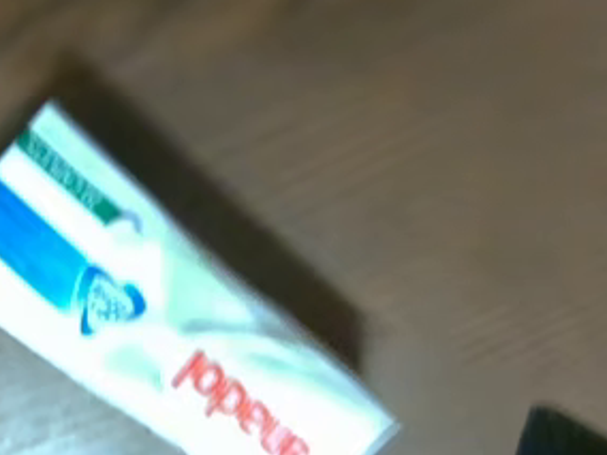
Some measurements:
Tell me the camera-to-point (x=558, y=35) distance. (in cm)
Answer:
About 20.8 centimeters.
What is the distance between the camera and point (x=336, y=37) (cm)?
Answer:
About 19.5 centimeters.
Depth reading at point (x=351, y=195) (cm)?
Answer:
About 20.4 centimeters.
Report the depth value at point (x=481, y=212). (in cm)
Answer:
About 21.2 centimeters.
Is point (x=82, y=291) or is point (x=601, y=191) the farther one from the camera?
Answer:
Point (x=601, y=191).
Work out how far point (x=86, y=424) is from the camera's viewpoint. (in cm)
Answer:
About 19.8 centimeters.
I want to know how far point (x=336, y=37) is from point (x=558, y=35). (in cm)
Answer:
About 6.3 centimeters.
